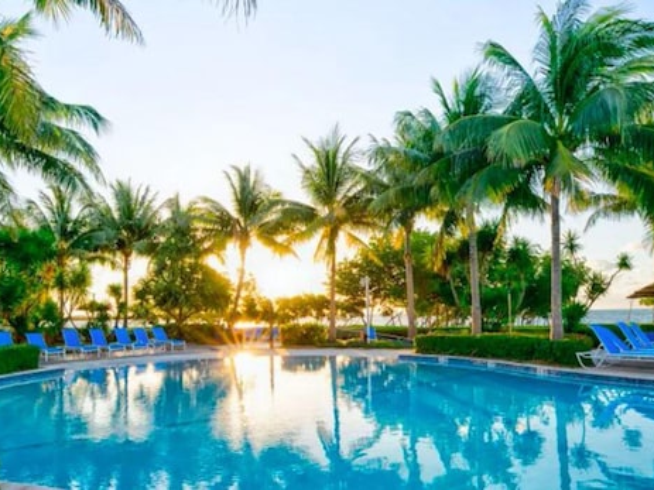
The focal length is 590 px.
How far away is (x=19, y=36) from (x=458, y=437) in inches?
438

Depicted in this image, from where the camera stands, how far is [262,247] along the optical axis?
23.0 metres

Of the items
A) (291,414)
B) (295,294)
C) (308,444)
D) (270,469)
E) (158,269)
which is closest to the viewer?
(270,469)

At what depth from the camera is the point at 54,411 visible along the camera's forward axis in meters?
9.70

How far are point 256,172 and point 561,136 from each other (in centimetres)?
1261

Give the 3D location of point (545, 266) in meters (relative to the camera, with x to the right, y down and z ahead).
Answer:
(10.38, 1.01, 28.37)

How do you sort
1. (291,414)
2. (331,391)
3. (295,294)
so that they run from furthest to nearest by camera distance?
(295,294), (331,391), (291,414)

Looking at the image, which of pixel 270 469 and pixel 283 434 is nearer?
pixel 270 469

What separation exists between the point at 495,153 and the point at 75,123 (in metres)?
8.66

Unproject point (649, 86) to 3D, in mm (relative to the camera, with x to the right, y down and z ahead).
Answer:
(6564, -3225, 12239)

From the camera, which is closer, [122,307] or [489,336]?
[489,336]

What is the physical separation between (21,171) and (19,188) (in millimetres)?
1120

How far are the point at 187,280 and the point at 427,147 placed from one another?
35.2 ft

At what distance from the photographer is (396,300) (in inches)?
1381

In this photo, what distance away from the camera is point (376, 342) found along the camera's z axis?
20.8m

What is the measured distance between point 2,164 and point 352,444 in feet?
31.9

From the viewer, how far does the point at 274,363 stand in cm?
1706

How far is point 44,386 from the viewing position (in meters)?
12.6

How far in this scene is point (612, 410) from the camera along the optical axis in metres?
9.31

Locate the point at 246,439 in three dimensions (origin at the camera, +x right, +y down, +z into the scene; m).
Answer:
(-1.04, 2.50, 7.59)

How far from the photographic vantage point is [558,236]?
1373 centimetres

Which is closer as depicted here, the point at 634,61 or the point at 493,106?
the point at 634,61

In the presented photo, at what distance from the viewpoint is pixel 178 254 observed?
2255cm
